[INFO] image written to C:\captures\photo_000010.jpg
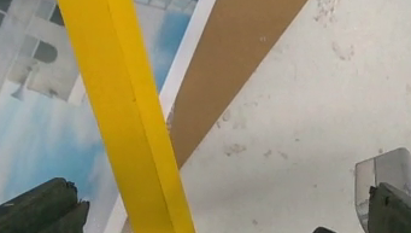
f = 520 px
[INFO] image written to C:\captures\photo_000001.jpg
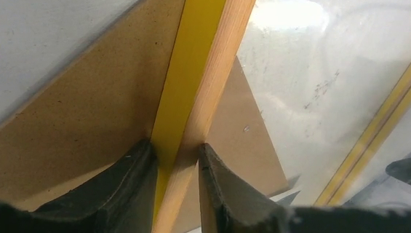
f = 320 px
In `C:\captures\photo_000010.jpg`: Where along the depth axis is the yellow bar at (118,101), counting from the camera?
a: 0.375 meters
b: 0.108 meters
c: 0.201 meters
c
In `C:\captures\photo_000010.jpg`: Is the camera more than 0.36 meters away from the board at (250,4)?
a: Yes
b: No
a
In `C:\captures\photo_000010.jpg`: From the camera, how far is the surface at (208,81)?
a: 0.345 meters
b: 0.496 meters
b
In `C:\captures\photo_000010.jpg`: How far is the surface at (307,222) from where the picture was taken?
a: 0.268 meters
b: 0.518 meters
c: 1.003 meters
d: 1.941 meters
b
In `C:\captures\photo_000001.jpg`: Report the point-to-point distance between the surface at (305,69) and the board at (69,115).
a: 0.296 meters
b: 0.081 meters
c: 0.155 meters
c
